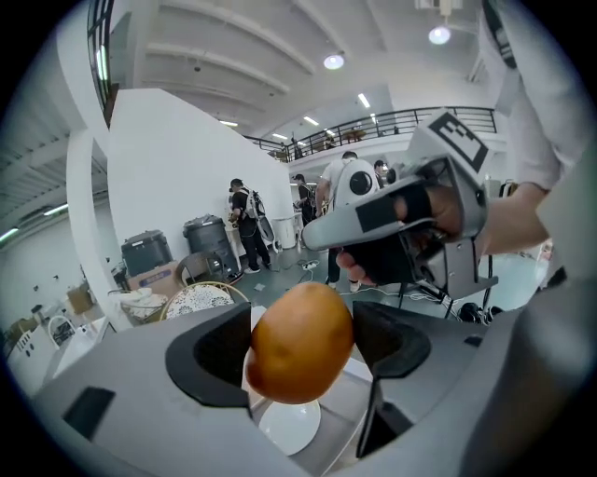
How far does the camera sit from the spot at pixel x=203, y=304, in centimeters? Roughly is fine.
Around 65 centimeters
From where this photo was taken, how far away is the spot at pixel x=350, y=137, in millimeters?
Around 4575 millimeters
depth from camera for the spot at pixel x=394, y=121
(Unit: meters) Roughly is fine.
Around 3.60 meters
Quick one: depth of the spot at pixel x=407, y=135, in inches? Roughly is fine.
Around 122 inches
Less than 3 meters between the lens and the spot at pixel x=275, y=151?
No
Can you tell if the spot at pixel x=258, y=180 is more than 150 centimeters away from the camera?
Yes
